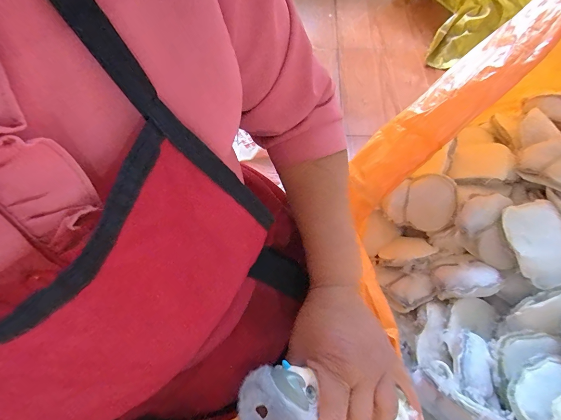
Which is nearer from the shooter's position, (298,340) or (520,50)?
(298,340)

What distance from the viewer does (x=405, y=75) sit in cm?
132.3

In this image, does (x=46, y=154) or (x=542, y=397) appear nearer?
(x=46, y=154)

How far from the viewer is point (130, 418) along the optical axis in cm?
26.3

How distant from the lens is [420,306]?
659 millimetres

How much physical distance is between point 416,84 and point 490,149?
0.599 meters

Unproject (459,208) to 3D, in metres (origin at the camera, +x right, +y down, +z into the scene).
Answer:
(0.402, -0.004, 0.673)

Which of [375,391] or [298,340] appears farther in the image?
[298,340]

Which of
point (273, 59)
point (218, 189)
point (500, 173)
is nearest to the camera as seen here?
point (218, 189)

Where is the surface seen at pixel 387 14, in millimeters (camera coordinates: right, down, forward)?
(564, -1032, 1576)

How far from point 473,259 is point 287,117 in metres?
0.600

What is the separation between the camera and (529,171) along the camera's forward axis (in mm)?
657

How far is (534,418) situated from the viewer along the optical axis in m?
0.468

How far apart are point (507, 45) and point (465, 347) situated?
55.5cm

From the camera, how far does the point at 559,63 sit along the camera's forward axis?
0.720 metres

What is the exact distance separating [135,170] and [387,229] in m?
0.713

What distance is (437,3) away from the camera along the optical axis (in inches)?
54.71

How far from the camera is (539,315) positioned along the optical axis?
21.54 inches

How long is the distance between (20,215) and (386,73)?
4.857 feet

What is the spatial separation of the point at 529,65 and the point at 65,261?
0.708 metres

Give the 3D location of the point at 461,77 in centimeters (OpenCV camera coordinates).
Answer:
(35.1, -25.7, 58.0)

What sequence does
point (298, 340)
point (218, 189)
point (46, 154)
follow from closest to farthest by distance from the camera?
point (46, 154)
point (218, 189)
point (298, 340)

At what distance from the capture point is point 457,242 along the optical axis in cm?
68.7
